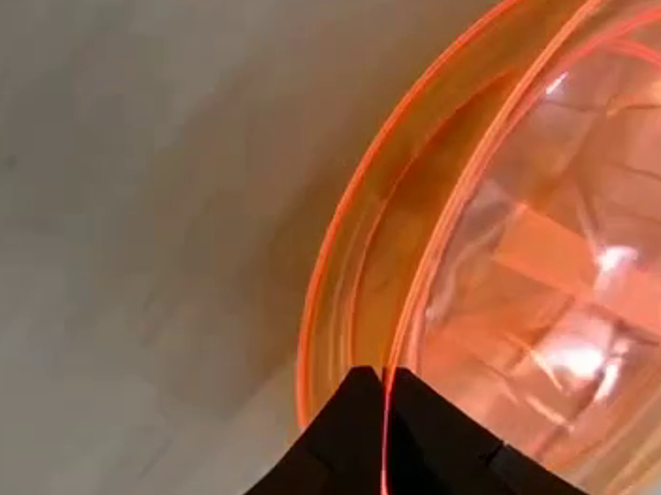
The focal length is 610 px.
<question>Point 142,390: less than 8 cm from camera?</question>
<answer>No.</answer>
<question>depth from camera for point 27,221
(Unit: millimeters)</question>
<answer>100 mm.</answer>
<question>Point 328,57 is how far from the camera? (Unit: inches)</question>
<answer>4.4 in.</answer>
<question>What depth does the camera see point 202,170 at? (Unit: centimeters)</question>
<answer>10.9 cm.</answer>
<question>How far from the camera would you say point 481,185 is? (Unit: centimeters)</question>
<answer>13.3 cm.</answer>
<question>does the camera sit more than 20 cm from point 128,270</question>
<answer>No.</answer>
